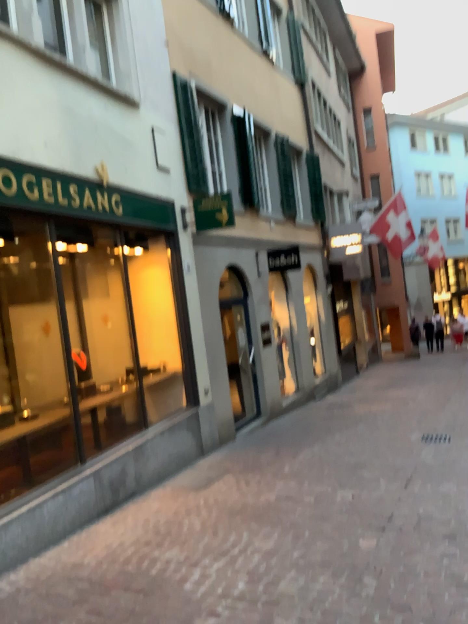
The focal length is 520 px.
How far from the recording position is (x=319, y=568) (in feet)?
10.6

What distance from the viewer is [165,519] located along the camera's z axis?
4371mm

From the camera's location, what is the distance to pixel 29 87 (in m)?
4.26

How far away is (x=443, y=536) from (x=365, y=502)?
2.77 feet

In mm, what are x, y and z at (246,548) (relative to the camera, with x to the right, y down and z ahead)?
(92, 1693, 3627)

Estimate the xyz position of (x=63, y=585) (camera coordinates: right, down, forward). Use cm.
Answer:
(-109, 180, 335)

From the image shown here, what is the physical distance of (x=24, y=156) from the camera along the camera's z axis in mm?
4207

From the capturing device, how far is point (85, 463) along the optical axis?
4738 millimetres

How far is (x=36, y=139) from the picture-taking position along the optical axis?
4.28 meters

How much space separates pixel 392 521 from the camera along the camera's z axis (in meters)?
3.88

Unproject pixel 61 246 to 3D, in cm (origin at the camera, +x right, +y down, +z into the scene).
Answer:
(-155, -53, 470)

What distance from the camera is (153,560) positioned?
3588 mm

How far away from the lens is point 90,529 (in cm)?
434

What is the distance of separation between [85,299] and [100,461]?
150 centimetres
